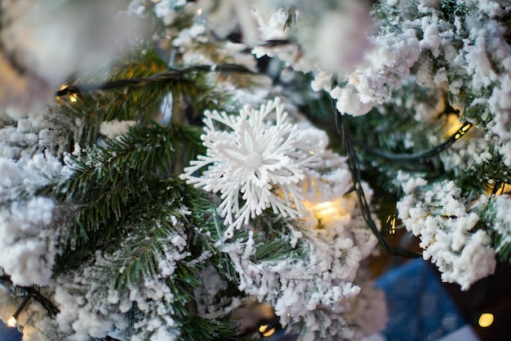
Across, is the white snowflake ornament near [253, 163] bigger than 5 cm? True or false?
True.
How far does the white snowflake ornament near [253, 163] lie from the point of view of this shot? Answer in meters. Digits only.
0.517
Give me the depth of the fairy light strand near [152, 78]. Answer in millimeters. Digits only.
570
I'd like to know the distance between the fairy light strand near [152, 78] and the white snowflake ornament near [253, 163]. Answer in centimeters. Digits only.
11.9
